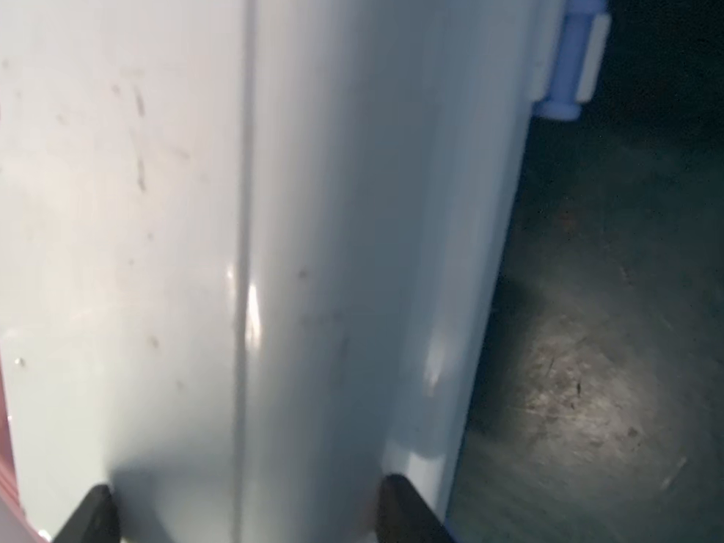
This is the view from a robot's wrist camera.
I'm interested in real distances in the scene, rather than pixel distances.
[INFO] distance between pixel x=95, y=324 and pixel x=626, y=301: 0.145 m.
[INFO] camera depth of pixel x=191, y=54: 0.048 m.
[INFO] farther of pixel x=700, y=426 and pixel x=180, y=473: Pixel x=700, y=426.
[INFO] pixel x=78, y=115 distance from viewpoint: 0.056 m.
[INFO] pixel x=95, y=324 camera distance: 0.072 m.
[INFO] shallower of pixel x=626, y=301 and pixel x=681, y=76: Pixel x=681, y=76.
[INFO] true distance pixel x=180, y=473 to pixel x=700, y=426: 0.149 m.
